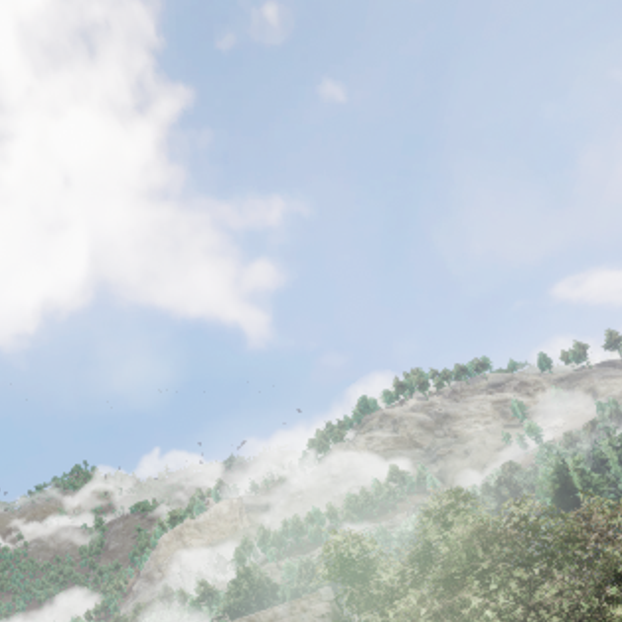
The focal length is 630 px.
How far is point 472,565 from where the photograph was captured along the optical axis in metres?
11.4

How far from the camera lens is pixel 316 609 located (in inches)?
857

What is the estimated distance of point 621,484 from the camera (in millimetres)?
56558

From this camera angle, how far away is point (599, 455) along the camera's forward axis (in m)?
60.8

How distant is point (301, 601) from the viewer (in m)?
22.0

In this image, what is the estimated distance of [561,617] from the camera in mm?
10051
